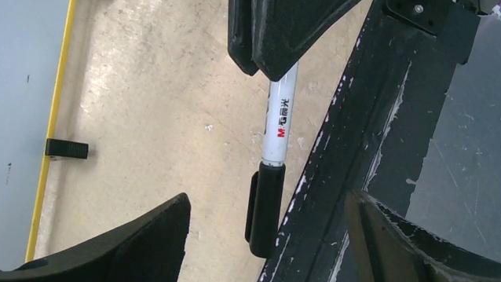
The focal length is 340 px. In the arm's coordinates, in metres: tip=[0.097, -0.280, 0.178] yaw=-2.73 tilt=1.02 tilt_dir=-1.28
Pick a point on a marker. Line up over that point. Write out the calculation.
Marker: at (266, 186)
Spot straight below the gripper: (273, 195)
Error right in the picture ~ -0.005 m
Error up in the picture ~ 0.003 m
Picture right, in the arm's axes = (cos(yaw), sin(yaw)) = (cos(-2.73), sin(-2.73)) = (-0.916, -0.400)
Picture up, in the arm's axes = (-sin(yaw), cos(yaw)) = (0.400, -0.916)
Move = error right * picture right + error up * picture up = -0.005 * (-0.916, -0.400) + 0.003 * (0.400, -0.916) = (0.006, -0.001) m
New position = tip + move = (0.097, -0.280) + (0.006, -0.001) = (0.103, -0.281) m
Distance to move = sqrt(0.006**2 + (-0.001)**2) = 0.006 m
Lined up before moving (within 0.02 m)? 0.006 < 0.02, so yes
